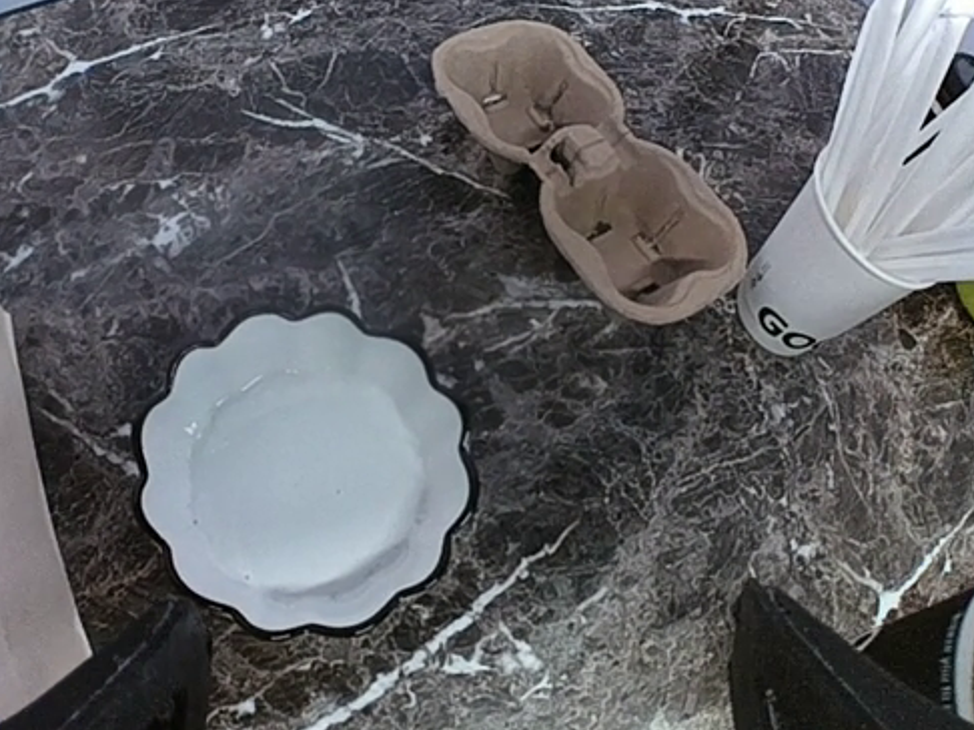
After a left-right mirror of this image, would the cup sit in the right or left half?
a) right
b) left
b
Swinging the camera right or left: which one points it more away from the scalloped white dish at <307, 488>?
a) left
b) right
b
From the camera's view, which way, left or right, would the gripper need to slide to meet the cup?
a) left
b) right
b
